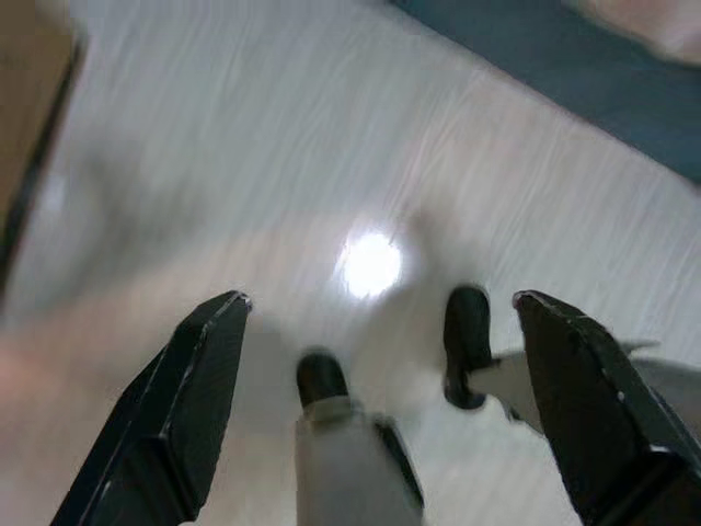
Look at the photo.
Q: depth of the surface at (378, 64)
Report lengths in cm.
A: 65.1
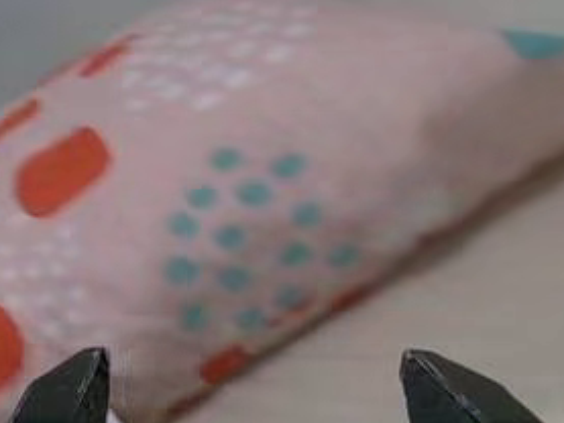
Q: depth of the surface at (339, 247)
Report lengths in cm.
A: 40.4
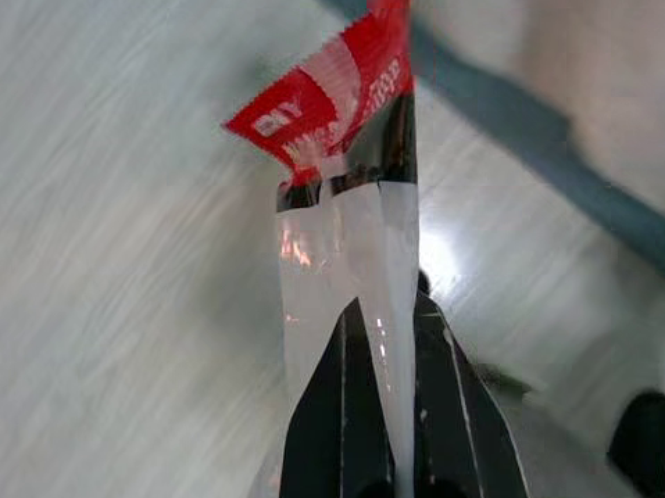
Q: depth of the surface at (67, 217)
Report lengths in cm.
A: 69.7
